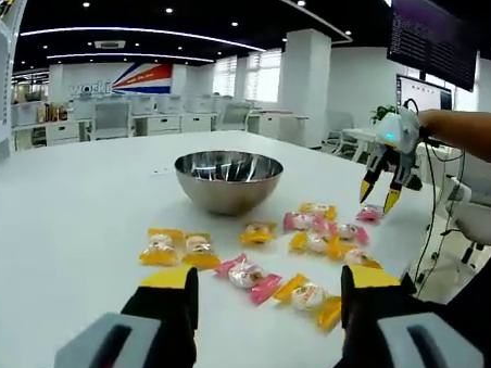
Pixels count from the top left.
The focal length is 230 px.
Query: The bowl — how wide is it in reality (cm)? Tell me briefly.
Result: Approximately 15.5 centimeters.
Query: What's the range from the camera to the bowl (cm)? Tell me briefly.
Result: It's roughly 33.1 centimeters from the lens.
